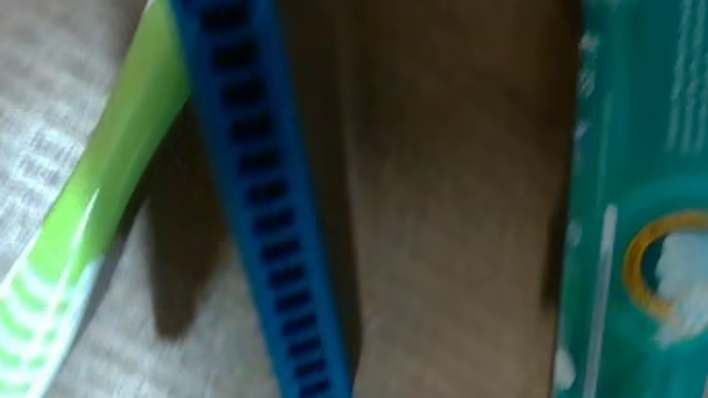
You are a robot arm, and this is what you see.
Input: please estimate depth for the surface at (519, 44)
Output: About 9.9 centimeters.
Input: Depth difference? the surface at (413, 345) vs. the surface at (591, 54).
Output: by 2.4 centimeters
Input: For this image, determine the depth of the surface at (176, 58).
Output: Estimated at 8.8 centimeters.
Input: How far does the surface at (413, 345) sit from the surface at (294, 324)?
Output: Approximately 2.7 centimeters.
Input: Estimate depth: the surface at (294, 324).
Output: Roughly 9.7 centimeters from the viewpoint.
